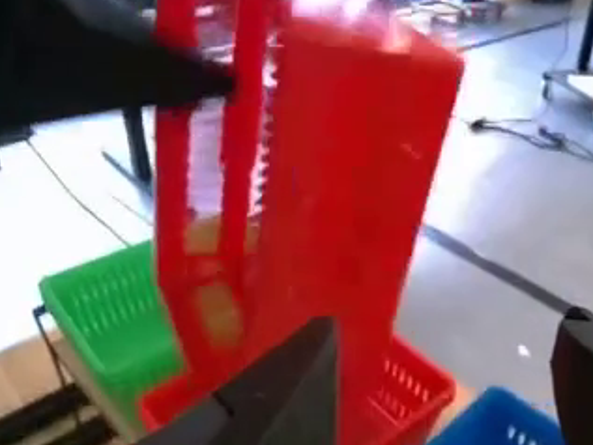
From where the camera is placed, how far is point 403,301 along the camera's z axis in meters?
2.029

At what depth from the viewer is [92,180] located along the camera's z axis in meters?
2.841

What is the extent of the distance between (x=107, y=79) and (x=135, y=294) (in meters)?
0.329

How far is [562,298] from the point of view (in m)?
1.997

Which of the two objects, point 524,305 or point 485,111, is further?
point 485,111

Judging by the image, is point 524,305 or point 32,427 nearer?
point 32,427

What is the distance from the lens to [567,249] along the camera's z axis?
2.236 metres

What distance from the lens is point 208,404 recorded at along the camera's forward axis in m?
0.073

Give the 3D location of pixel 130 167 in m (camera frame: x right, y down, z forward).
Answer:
(-0.741, -0.250, 2.938)

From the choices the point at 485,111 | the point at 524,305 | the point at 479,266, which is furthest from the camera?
the point at 485,111

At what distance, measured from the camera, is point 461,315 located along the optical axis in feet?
6.410

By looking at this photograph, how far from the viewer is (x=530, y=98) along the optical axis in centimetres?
357.0

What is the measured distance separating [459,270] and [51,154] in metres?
2.017

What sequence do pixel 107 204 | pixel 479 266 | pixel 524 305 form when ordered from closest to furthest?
pixel 524 305, pixel 479 266, pixel 107 204

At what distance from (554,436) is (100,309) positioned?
1.071ft

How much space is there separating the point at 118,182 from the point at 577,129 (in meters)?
2.369

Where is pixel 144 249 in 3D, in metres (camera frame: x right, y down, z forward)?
(-0.112, 0.021, 0.486)

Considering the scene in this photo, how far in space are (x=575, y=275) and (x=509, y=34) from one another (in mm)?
3238

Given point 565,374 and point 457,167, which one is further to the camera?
point 457,167

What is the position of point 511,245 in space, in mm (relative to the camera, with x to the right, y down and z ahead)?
(840, 91, 2275)

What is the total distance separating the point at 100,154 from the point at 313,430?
3.149 m

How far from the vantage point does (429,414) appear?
35.7 centimetres

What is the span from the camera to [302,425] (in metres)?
0.076
